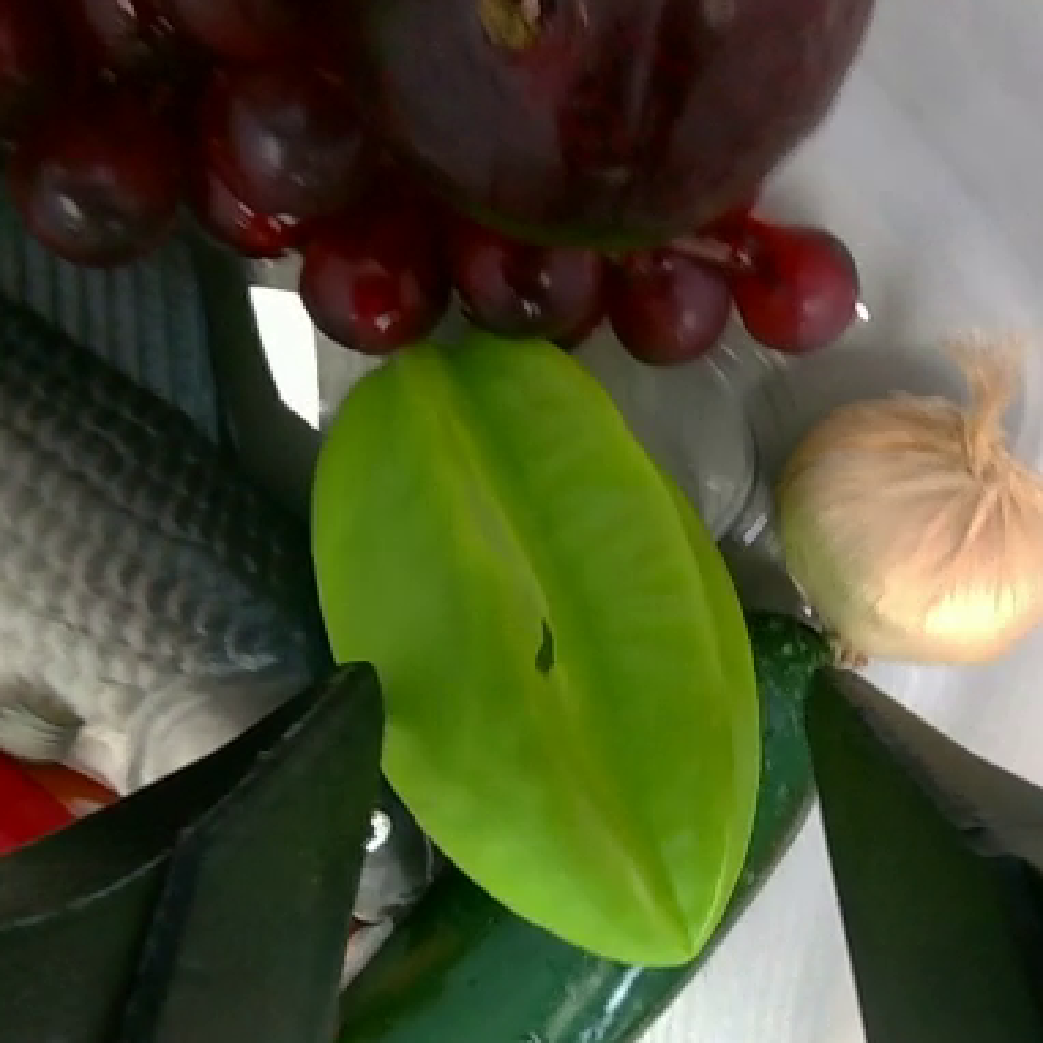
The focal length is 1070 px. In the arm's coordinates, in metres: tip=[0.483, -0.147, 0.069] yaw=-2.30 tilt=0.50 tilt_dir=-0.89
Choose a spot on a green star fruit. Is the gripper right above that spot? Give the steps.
Green star fruit: pixel (533, 637)
Where the gripper would land: (602, 699)
Gap right in the picture ~ -0.009 m
Gap up in the picture ~ 0.012 m
Picture right, in the arm's axes = (cos(yaw), sin(yaw)) = (cos(-2.30), sin(-2.30)) = (-0.666, -0.746)
Picture up, in the arm's axes = (-sin(yaw), cos(yaw)) = (0.746, -0.666)
Move = gap right * picture right + gap up * picture up = -0.009 * (-0.666, -0.746) + 0.012 * (0.746, -0.666) = (0.015, -0.001) m
Target = tip + move = (0.483, -0.147) + (0.015, -0.001) = (0.498, -0.148) m
Distance to move = sqrt(0.015**2 + (-0.001)**2) = 0.015 m
Lined up (within 0.02 m)? 0.015 < 0.02, so yes
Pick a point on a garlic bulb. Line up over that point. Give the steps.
Garlic bulb: pixel (918, 533)
Where the gripper would land: (602, 699)
Gap right in the picture ~ 0.048 m
Gap up in the picture ~ 0.020 m
Picture right, in the arm's axes = (cos(yaw), sin(yaw)) = (cos(-2.30), sin(-2.30)) = (-0.666, -0.746)
Picture up, in the arm's axes = (-sin(yaw), cos(yaw)) = (0.746, -0.666)
Move = gap right * picture right + gap up * picture up = 0.048 * (-0.666, -0.746) + 0.020 * (0.746, -0.666) = (-0.017, -0.049) m
Target = tip + move = (0.483, -0.147) + (-0.017, -0.049) = (0.466, -0.196) m
Distance to move = sqrt((-0.017)**2 + (-0.049)**2) = 0.052 m
Lined up before moving (within 0.02 m)? 0.052 >= 0.02, so no
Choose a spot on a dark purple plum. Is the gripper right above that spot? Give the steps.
Dark purple plum: pixel (612, 36)
Where the gripper would land: (602, 699)
Gap right in the picture ~ -0.002 m
Gap up in the picture ~ 0.082 m
Picture right, in the arm's axes = (cos(yaw), sin(yaw)) = (cos(-2.30), sin(-2.30)) = (-0.666, -0.746)
Picture up, in the arm's axes = (-sin(yaw), cos(yaw)) = (0.746, -0.666)
Move = gap right * picture right + gap up * picture up = -0.002 * (-0.666, -0.746) + 0.082 * (0.746, -0.666) = (0.063, -0.053) m
Target = tip + move = (0.483, -0.147) + (0.063, -0.053) = (0.546, -0.200) m
Distance to move = sqrt(0.063**2 + (-0.053)**2) = 0.082 m
Lined up (within 0.02 m)? 0.082 >= 0.02, so no
